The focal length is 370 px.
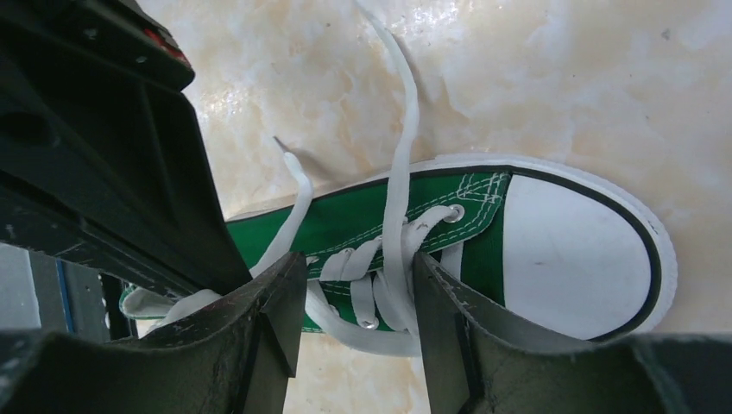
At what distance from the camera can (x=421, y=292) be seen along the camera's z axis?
0.421 ft

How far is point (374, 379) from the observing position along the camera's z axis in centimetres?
22.6

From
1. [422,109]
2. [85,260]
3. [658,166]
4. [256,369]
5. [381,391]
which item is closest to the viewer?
[256,369]

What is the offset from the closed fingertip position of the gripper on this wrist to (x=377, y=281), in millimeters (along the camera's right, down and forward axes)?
(9, 9, 6)

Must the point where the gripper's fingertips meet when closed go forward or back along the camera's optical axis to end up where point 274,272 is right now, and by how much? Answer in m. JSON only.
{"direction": "back", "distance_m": 0.031}

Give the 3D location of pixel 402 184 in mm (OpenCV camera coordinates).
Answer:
(16, -11, 165)

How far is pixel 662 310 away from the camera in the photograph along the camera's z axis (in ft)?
0.435

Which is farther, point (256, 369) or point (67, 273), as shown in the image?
point (67, 273)

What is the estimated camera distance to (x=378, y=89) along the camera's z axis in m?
0.209

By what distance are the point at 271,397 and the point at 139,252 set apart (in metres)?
0.056

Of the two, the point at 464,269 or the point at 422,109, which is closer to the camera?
the point at 464,269

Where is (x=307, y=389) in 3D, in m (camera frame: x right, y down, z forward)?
(-0.039, 0.121, 0.251)

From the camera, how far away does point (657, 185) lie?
0.155m

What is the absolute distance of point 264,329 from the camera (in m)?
0.091

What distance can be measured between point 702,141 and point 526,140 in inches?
2.58

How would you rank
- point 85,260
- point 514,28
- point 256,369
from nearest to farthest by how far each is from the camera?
point 256,369
point 85,260
point 514,28

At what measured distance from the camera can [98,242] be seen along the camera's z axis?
0.330 ft

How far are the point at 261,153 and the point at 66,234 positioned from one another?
16.2 centimetres

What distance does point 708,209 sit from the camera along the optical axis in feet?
0.488

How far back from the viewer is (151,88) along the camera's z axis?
0.407ft

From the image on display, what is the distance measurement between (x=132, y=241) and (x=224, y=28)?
208mm

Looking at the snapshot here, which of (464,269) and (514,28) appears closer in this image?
(464,269)

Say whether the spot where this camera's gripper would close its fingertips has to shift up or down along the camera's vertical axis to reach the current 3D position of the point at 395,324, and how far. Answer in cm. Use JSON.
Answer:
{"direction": "down", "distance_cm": 2.7}

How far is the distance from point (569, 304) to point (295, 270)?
0.101 metres

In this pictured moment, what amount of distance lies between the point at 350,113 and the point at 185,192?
0.380ft

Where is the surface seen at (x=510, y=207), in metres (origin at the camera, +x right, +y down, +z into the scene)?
(0.057, -0.001, 0.146)

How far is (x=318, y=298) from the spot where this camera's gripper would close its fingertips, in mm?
34
